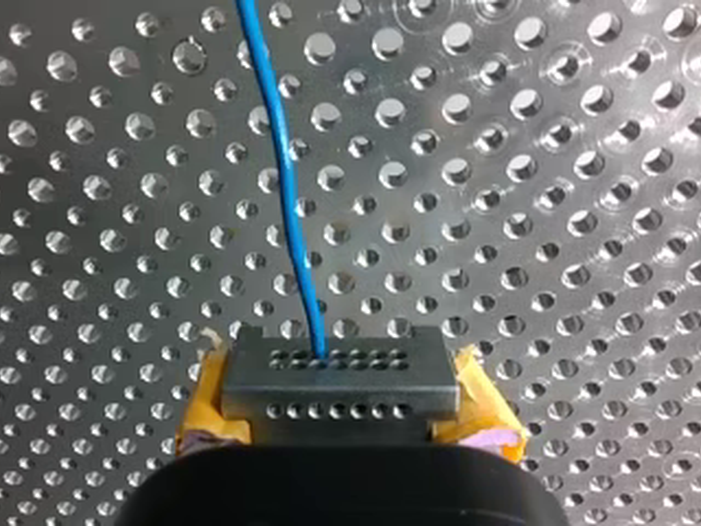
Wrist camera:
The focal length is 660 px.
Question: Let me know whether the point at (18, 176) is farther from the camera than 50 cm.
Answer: No

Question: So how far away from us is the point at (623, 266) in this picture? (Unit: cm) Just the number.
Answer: 22.6

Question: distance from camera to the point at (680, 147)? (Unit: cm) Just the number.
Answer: 20.5

